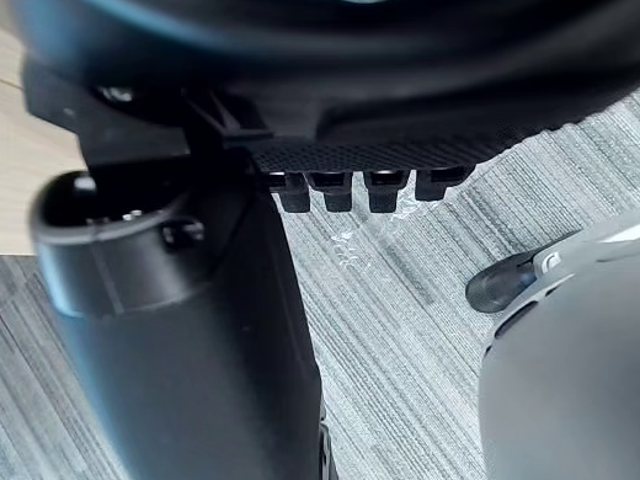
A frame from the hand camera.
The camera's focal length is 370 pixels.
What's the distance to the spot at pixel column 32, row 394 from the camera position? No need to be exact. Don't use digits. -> ninety centimetres
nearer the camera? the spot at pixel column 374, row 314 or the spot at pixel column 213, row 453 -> the spot at pixel column 213, row 453
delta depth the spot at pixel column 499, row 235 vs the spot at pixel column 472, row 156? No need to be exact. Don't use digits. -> forty-eight centimetres
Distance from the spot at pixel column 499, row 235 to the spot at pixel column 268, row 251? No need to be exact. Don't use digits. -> fifty-six centimetres
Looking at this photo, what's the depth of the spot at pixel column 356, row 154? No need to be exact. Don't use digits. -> six centimetres
